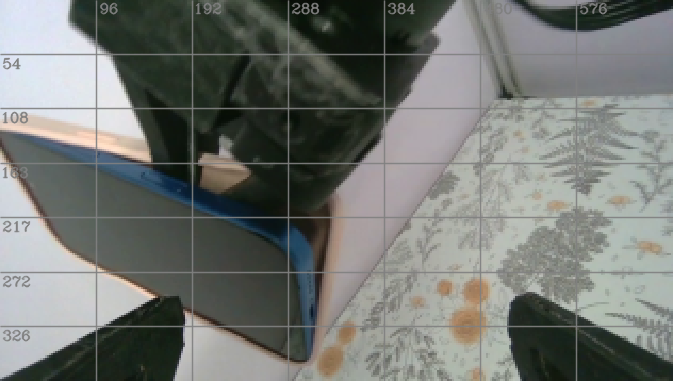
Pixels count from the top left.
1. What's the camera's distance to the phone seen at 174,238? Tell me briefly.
Close to 0.116 meters.
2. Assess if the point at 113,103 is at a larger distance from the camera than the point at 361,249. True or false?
False
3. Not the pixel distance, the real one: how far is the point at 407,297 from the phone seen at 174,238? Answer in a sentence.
My estimate is 0.373 meters.
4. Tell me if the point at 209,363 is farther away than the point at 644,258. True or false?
True
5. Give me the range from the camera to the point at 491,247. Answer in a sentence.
The camera is 0.417 meters from the point at 491,247.
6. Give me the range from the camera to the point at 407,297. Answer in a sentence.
I'd estimate 0.438 meters.
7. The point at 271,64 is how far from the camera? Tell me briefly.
Close to 0.051 meters.
